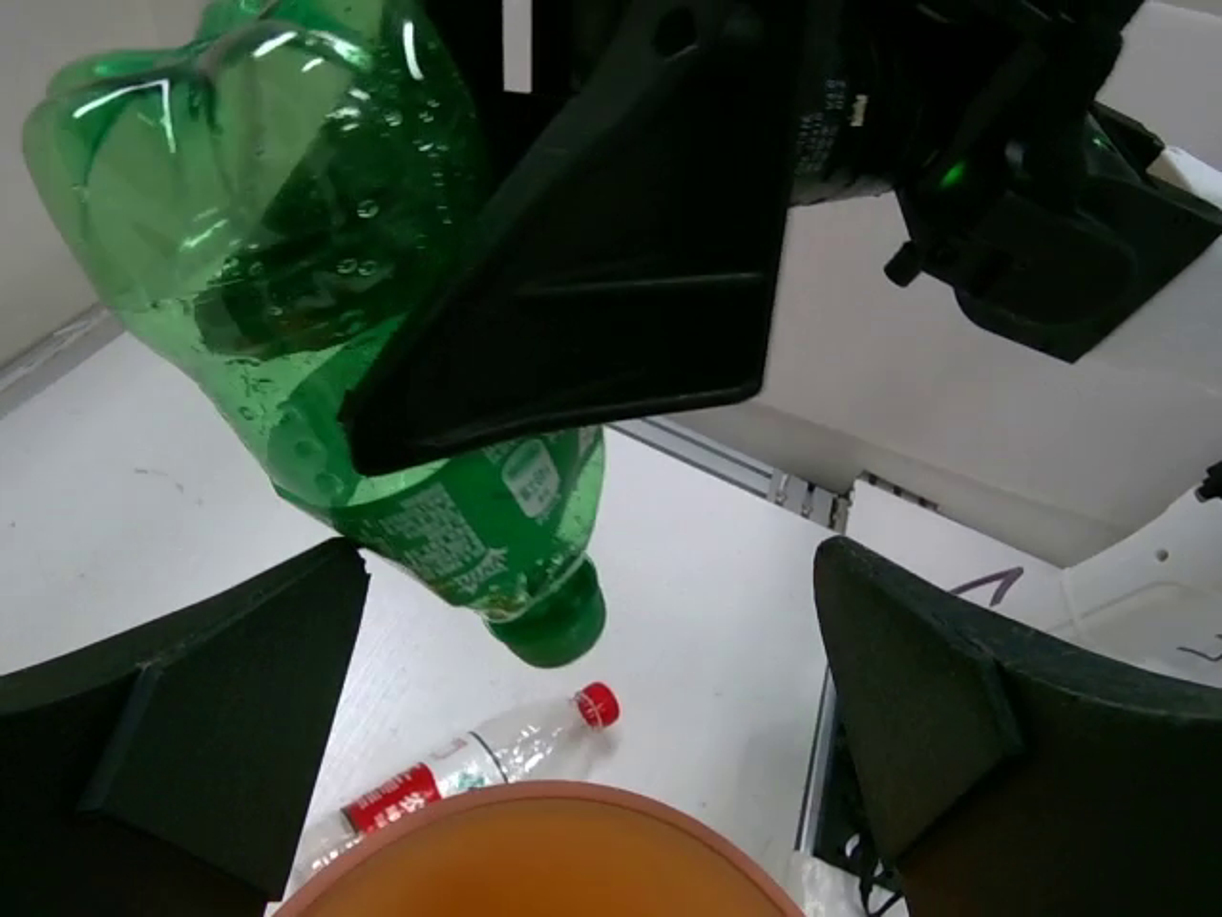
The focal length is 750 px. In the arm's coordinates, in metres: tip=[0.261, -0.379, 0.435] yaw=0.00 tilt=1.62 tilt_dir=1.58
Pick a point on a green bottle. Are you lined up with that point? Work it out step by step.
Green bottle: at (264, 190)
Where the gripper would land, going straight down: (553, 638)
Offset right in the image ≈ -0.061 m
Offset up in the image ≈ 0.013 m
Image right, in the arm's axes = (cos(yaw), sin(yaw)) = (cos(0.00), sin(0.00)) = (1.000, 0.000)
Image up, in the arm's axes = (-sin(yaw), cos(yaw)) = (0.000, 1.000)
Move = offset right * image right + offset up * image up = -0.061 * (1.000, 0.000) + 0.013 * (0.000, 1.000) = (-0.061, 0.013) m
Goal = tip + move = (0.261, -0.379) + (-0.061, 0.013) = (0.200, -0.366) m
Length of the move = sqrt((-0.061)^2 + 0.013^2) = 0.062 m
Lined up (within 0.02 m)? 0.062 >= 0.02, so no
